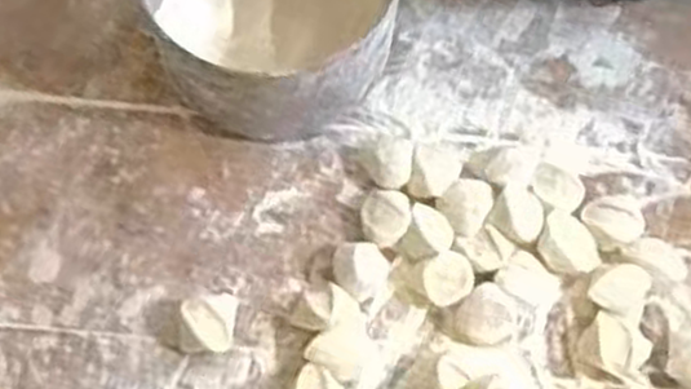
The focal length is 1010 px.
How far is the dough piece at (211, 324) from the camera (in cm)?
54.0
